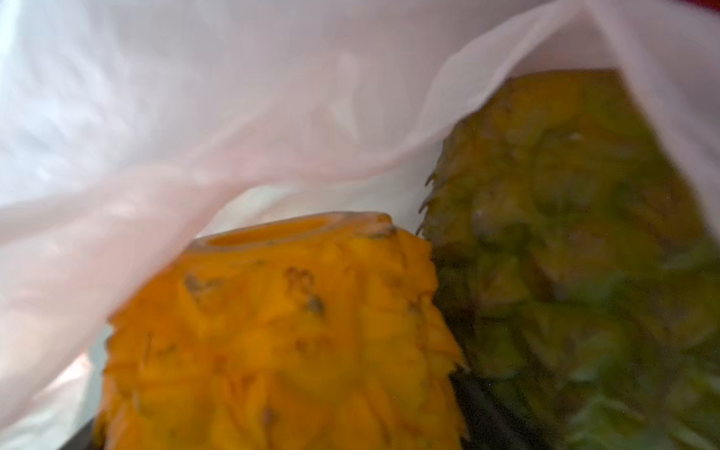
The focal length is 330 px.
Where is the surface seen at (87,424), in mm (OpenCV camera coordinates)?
(-63, 43, 68)

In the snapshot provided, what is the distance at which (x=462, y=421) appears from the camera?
89 mm

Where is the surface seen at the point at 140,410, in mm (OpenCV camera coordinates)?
(-46, 36, 63)

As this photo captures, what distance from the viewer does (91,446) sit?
0.206ft

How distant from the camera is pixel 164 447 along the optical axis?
0.198 feet

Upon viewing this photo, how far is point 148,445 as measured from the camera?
60 mm

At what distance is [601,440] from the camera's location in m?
0.096

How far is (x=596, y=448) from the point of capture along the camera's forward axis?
0.097m

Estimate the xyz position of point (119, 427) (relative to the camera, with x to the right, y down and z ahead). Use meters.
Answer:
(-0.051, 0.040, 0.063)

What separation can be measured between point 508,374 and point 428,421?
3.6cm

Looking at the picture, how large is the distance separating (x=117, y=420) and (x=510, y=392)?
3.97 inches

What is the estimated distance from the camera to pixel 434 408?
3.12 inches

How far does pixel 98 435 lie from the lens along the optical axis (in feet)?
0.213

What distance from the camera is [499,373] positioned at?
10.2 centimetres
